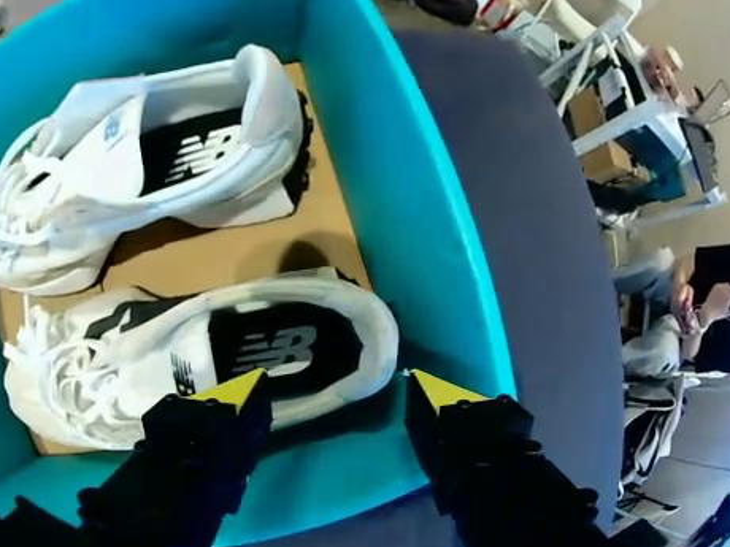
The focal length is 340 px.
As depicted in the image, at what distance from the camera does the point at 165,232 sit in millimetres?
220

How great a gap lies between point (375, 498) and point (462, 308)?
0.295 ft

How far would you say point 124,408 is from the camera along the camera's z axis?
12.4 centimetres

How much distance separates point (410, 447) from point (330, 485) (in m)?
0.040

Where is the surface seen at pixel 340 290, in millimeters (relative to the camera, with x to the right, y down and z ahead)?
(-11, 8, 150)

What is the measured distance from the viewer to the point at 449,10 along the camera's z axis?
4.016 feet

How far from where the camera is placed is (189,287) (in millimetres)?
222

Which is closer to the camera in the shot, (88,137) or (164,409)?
(164,409)

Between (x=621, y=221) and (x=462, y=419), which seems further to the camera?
(x=621, y=221)

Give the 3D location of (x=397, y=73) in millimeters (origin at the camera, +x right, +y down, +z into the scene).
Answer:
(16, -88, 130)

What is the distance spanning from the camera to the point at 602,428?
0.334 meters

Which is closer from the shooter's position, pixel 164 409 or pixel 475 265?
pixel 164 409

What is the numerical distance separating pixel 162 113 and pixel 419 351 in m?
0.227

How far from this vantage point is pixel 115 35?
133 millimetres

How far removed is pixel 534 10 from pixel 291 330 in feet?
6.795

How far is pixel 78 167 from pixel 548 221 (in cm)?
40.4

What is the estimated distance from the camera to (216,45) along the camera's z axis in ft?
0.637

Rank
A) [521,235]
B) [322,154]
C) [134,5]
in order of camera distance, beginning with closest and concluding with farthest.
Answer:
[134,5] → [322,154] → [521,235]

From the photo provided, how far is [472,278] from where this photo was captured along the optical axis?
133 mm

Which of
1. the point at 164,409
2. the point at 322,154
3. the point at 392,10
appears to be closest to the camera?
the point at 164,409

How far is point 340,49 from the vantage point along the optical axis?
6.72 inches

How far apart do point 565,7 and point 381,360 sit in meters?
1.873

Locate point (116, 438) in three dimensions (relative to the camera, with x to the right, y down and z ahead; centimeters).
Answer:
(-12.0, 8.6, 11.7)
